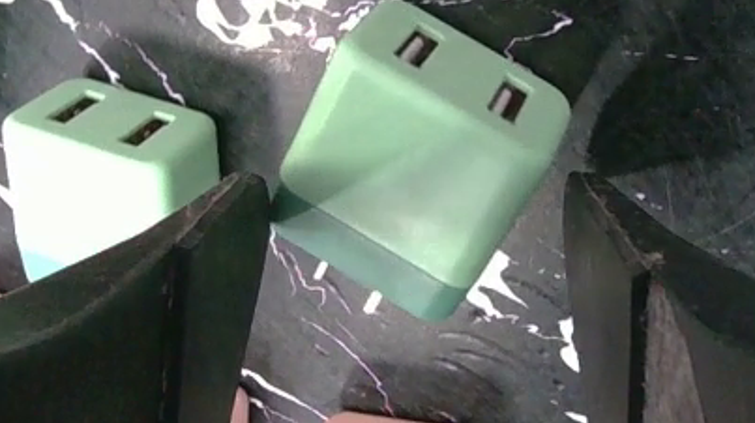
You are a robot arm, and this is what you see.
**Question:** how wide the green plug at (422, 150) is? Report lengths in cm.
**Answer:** 3.9 cm

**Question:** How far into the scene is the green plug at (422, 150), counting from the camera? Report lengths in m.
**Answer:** 0.132 m

